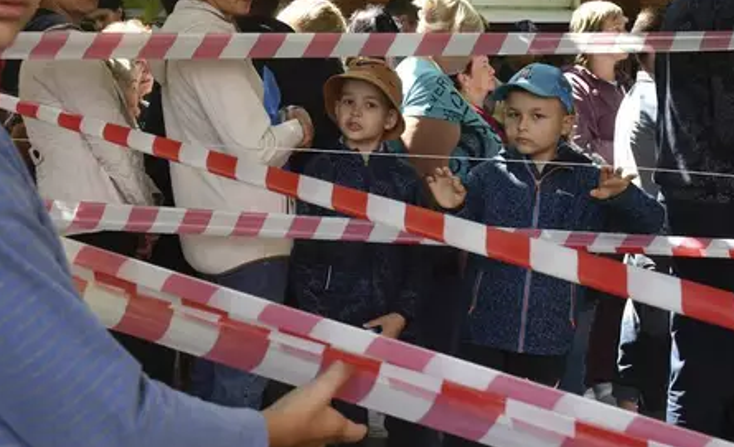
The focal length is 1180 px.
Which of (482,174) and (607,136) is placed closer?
(482,174)

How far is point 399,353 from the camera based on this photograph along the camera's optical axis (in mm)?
1741

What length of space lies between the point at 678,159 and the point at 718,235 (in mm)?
236

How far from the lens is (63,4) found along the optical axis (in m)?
4.24

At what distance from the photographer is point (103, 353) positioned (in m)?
1.04

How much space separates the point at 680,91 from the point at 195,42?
53.4 inches

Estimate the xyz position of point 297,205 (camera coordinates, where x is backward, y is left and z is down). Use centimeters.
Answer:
(-370, 22, -6)

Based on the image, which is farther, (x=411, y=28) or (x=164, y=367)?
(x=411, y=28)

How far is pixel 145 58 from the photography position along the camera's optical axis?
3.30 metres

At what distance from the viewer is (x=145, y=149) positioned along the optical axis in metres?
3.19

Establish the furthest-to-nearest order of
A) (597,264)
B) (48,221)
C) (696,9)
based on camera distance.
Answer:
1. (696,9)
2. (597,264)
3. (48,221)

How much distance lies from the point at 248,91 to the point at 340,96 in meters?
0.37

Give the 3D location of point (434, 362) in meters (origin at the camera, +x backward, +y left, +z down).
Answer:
(-1.75, -0.10, 0.21)

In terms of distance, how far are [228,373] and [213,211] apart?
0.50m

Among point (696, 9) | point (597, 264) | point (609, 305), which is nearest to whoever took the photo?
point (597, 264)

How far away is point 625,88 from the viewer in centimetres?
517

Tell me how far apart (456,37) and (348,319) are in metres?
0.90

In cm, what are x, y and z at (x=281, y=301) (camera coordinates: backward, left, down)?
(-364, 27, 24)

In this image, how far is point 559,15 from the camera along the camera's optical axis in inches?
348

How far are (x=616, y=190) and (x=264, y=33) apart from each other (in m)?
1.13

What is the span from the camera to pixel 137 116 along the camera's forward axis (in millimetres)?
4469

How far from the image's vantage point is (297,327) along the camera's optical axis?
1873mm

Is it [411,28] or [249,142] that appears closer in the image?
[249,142]
